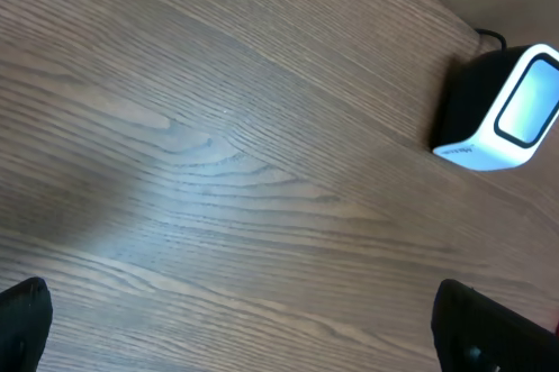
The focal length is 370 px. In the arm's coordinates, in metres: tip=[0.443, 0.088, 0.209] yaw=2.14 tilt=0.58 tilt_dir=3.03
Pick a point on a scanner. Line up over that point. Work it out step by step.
Scanner: at (506, 109)
Spot straight below the gripper: (133, 207)
Error right in the picture ~ 0.343 m
Error up in the picture ~ 0.093 m
Picture right, in the arm's axes = (cos(yaw), sin(yaw)) = (cos(2.14), sin(2.14)) = (-0.539, 0.842)
Picture up, in the arm's axes = (-sin(yaw), cos(yaw)) = (-0.842, -0.539)
Move = error right * picture right + error up * picture up = 0.343 * (-0.539, 0.842) + 0.093 * (-0.842, -0.539) = (-0.263, 0.239) m
Target = tip + move = (0.443, 0.088) + (-0.263, 0.239) = (0.180, 0.327) m
Distance to move = sqrt((-0.263)**2 + 0.239**2) = 0.355 m
Lined up before the move (within 0.02 m)? 0.355 >= 0.02, so no
